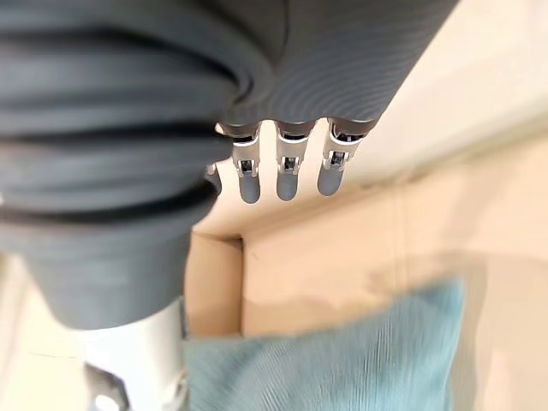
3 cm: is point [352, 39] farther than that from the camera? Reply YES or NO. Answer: YES
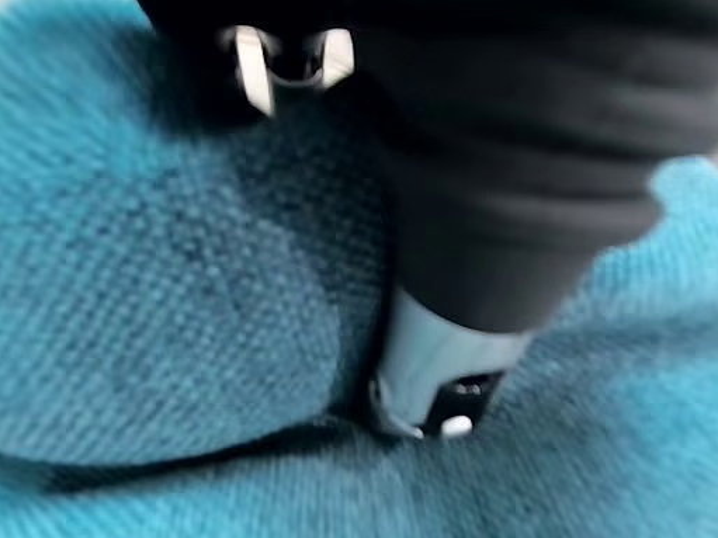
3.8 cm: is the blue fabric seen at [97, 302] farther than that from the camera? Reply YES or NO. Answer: YES
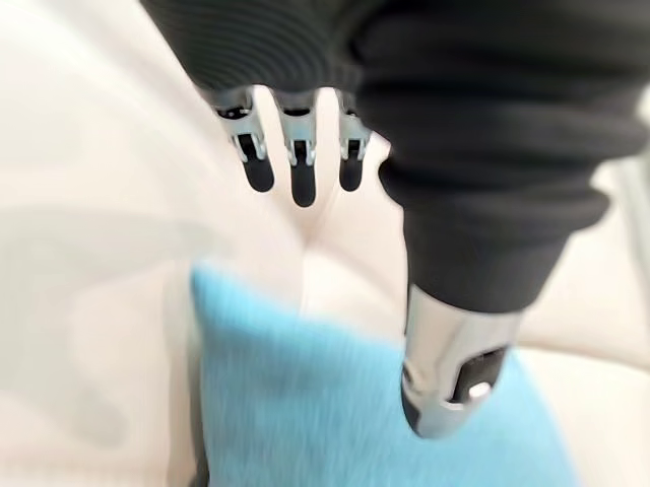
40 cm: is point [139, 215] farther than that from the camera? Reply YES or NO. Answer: NO
